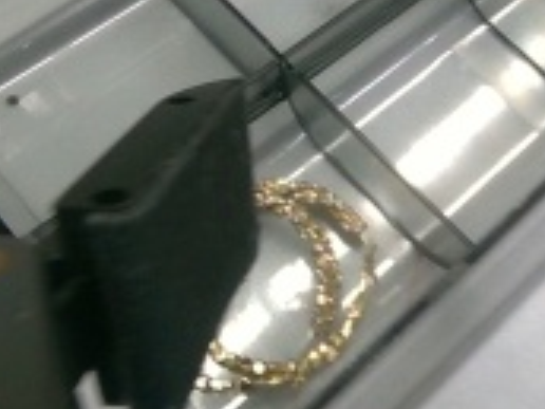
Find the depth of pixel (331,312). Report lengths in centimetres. 15.5 centimetres.
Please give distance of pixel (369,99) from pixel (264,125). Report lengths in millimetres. 27 millimetres.
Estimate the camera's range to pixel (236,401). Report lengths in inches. 5.9 inches.
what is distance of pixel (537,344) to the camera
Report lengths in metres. 0.148 metres.
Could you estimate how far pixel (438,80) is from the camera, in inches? 6.8 inches.
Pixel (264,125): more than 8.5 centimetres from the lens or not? Yes.
